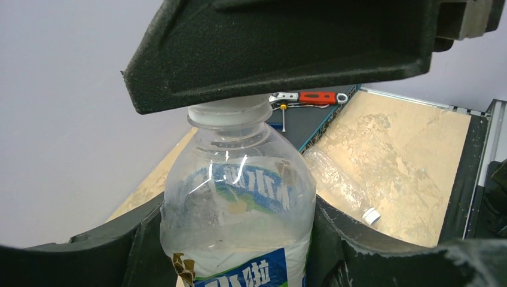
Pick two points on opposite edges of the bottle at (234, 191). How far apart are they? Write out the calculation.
Actual size ≈ 6.1 cm
Edges: (165, 191), (315, 191)
Size in pixels = 315 − 165 = 150 px
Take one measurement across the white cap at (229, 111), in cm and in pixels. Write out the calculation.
Actual size ≈ 3.0 cm
Edges: (189, 117), (271, 106)
Size in pixels = √((271 − 189)² + (117 − 106)²) = 83 px
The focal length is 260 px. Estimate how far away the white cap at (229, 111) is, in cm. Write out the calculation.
Distance = focal length × actual size ÷ size in pixels = 260 × 3.0 ÷ 83 = 9.4 cm
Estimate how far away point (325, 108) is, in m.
0.704
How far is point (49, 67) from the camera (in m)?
0.492
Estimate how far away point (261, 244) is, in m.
0.093
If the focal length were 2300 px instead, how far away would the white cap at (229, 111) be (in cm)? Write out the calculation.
Distance = focal length × actual size ÷ size in pixels = 2300 × 3.0 ÷ 83 = 83.1 cm
